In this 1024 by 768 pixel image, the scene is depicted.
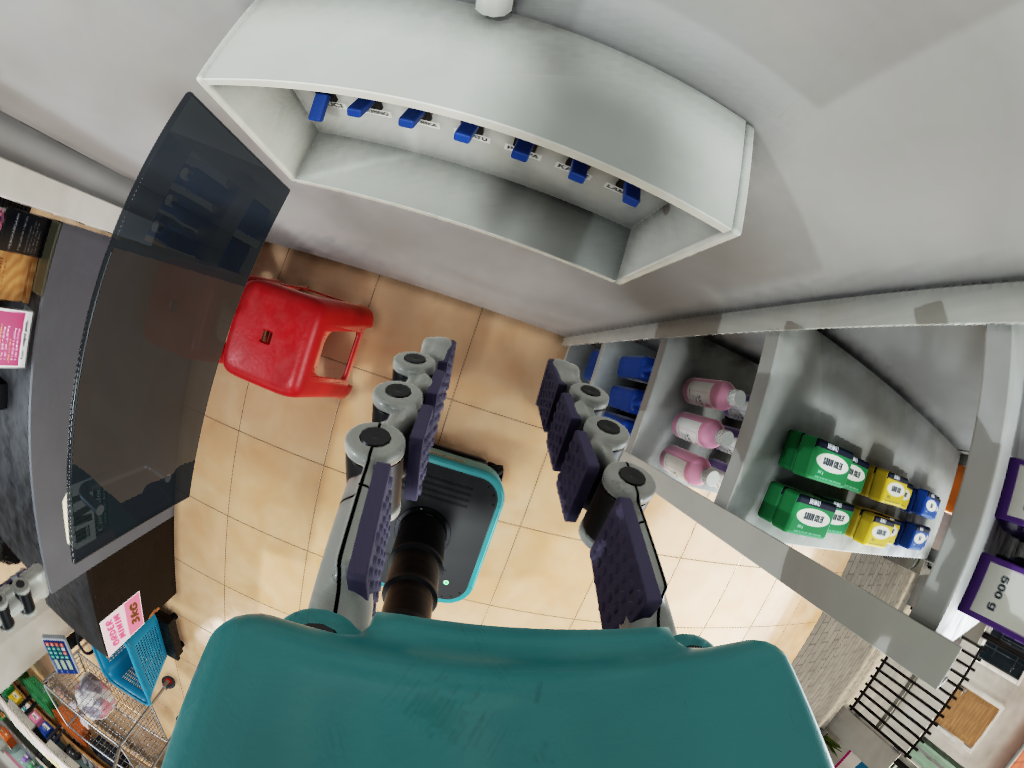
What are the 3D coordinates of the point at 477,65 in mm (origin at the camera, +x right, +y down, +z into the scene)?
(-18, -162, 155)

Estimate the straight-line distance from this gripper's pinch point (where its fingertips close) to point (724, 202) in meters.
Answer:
0.160

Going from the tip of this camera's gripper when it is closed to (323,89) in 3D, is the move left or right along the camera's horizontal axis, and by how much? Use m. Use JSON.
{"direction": "left", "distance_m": 0.093}

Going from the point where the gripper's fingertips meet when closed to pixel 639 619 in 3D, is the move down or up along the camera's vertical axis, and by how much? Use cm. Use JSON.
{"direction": "down", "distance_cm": 4.3}

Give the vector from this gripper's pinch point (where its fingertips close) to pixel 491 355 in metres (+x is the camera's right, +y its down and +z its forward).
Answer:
(-0.072, -0.111, 1.336)

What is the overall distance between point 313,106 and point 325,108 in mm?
10

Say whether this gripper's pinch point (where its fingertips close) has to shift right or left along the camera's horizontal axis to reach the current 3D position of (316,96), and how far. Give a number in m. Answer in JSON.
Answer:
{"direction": "left", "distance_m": 0.147}

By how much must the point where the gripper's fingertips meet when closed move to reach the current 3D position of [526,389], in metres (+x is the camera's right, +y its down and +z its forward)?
(0.061, 0.017, 1.362)

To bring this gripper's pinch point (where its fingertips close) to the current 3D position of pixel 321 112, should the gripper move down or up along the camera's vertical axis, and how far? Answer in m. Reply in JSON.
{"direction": "up", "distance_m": 0.215}

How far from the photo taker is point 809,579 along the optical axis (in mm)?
258

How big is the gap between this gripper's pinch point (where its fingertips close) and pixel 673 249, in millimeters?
179

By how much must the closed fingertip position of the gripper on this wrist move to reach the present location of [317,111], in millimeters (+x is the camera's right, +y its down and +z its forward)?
(-146, -216, 80)

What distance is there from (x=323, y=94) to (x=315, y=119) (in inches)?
0.85

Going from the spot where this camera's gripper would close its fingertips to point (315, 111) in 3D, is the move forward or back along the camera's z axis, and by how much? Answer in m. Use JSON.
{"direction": "forward", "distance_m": 0.080}

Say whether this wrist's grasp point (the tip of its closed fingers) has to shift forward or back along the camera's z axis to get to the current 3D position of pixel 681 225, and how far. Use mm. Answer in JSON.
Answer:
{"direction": "forward", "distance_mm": 92}

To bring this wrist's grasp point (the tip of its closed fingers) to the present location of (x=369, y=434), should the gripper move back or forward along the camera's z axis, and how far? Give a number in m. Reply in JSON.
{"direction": "back", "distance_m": 0.060}

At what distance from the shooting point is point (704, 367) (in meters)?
0.720

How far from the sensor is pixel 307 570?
1448 millimetres

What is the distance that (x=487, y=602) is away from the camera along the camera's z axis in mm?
1559

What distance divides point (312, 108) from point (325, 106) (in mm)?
11
